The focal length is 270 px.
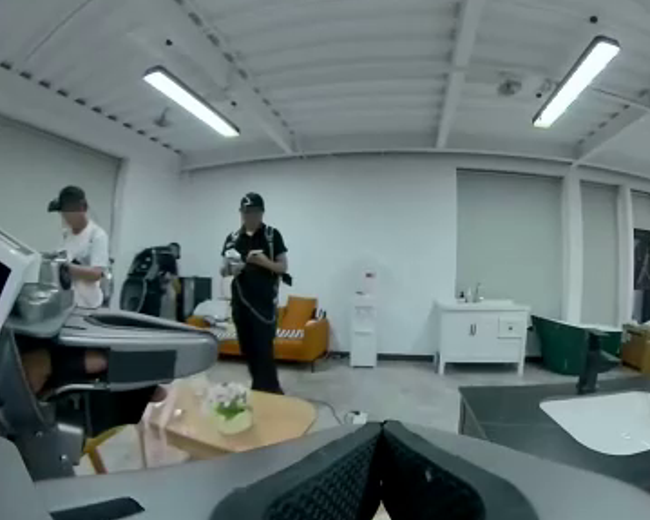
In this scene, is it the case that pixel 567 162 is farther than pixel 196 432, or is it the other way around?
pixel 567 162

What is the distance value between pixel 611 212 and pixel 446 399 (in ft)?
11.433

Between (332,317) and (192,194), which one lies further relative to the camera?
(192,194)

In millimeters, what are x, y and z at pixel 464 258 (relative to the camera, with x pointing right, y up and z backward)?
(1685, 49, -3063)

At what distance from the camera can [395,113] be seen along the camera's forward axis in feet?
9.096

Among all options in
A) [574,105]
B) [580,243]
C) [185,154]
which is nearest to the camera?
[574,105]

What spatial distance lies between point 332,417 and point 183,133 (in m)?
3.775

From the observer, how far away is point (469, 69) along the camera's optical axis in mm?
1720

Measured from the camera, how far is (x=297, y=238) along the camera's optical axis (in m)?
3.596

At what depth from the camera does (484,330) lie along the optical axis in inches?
97.46

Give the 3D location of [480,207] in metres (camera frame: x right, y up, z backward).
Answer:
(1.900, 0.700, -3.052)

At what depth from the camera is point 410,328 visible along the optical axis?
3.112 meters

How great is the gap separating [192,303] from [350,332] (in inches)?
83.58

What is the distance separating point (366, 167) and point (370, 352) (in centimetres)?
227.0

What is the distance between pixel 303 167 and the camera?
143.63 inches

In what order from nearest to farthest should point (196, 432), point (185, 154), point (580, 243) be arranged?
point (196, 432)
point (580, 243)
point (185, 154)

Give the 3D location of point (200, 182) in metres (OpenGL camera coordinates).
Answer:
(-1.899, 1.183, -4.101)

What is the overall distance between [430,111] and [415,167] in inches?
29.78

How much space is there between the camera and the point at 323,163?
140.67 inches

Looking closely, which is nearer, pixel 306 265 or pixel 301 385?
pixel 301 385

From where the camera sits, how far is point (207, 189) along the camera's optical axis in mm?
4052

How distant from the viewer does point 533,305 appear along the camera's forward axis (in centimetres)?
277.5

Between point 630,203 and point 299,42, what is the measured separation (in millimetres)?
4409
